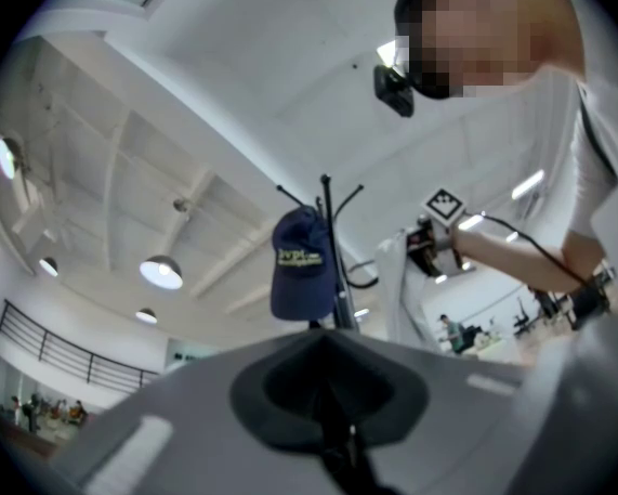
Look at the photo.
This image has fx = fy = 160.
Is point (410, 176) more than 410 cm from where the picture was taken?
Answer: No
